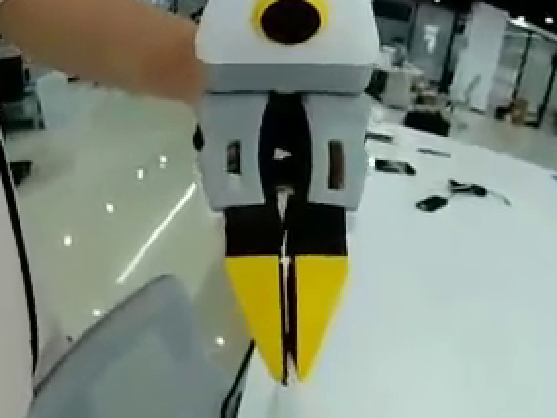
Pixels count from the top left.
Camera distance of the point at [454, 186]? 1.09 meters
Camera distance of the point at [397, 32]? 6.26 meters
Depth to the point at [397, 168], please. 1.17 meters
